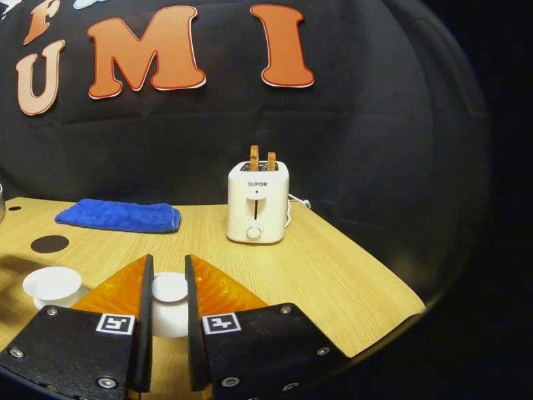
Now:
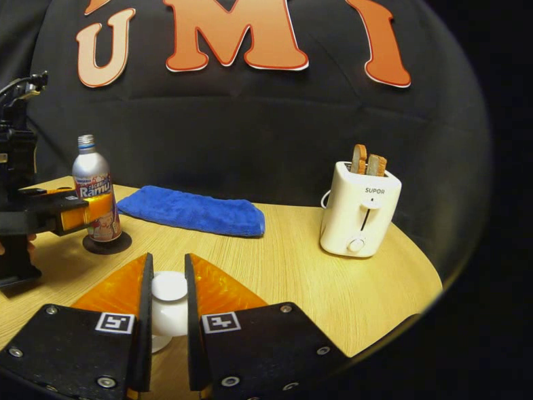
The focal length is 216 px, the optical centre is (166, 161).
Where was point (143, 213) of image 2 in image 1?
[78, 221]
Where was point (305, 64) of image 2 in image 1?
[203, 81]
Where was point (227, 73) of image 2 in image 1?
[137, 97]
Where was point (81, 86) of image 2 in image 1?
[21, 114]
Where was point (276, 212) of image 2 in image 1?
[193, 211]
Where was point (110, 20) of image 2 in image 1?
[44, 51]
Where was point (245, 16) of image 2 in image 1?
[153, 43]
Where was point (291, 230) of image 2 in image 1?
[204, 225]
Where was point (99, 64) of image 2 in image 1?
[35, 93]
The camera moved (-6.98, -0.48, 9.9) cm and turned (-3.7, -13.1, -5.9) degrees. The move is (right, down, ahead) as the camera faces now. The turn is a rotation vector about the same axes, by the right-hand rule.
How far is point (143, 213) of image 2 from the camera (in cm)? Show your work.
Match in image 1: (78, 221)
Lens distortion: too large to triangulate
Depth: about 45.3 cm
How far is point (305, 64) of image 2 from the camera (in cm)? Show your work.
Match in image 1: (203, 81)
Lens distortion: too large to triangulate
Depth: about 35.2 cm
